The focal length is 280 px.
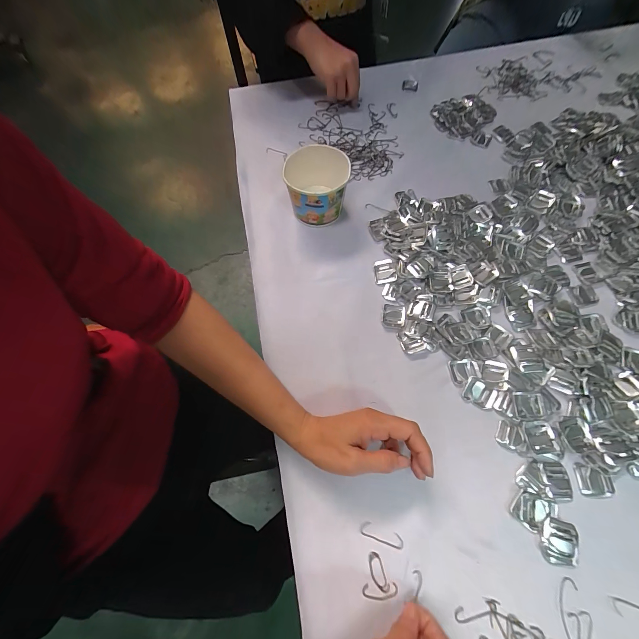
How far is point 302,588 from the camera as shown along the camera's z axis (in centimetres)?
27.8

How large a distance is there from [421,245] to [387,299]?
10.0 cm

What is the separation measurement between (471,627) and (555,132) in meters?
0.725

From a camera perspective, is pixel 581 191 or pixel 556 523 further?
pixel 581 191

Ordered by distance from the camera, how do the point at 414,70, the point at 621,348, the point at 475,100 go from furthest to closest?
the point at 414,70 > the point at 475,100 > the point at 621,348

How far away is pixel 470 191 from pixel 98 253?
0.505 metres

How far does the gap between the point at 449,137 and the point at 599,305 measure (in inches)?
14.65

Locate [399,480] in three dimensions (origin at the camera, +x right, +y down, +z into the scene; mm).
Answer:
(86, 173, 307)

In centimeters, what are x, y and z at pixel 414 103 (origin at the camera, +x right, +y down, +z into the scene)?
(19.2, -43.5, 57.4)

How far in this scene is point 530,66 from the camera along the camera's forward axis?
61.5 centimetres

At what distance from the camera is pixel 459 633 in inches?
10.19

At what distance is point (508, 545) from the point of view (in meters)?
0.283

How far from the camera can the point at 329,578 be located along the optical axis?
0.278 metres

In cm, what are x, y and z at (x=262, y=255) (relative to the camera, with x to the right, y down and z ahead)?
(-8.6, -9.5, 42.5)

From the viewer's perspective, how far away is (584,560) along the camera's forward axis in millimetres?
277

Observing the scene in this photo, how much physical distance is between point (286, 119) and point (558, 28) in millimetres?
710

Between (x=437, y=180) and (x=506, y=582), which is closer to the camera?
(x=506, y=582)

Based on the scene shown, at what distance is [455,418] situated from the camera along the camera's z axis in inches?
13.01

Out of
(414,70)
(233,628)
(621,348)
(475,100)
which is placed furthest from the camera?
(233,628)

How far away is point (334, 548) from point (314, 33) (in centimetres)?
71.4

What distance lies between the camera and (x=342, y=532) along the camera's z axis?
29.3cm

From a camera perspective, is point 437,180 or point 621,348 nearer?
point 621,348

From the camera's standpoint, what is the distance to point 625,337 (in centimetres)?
36.0
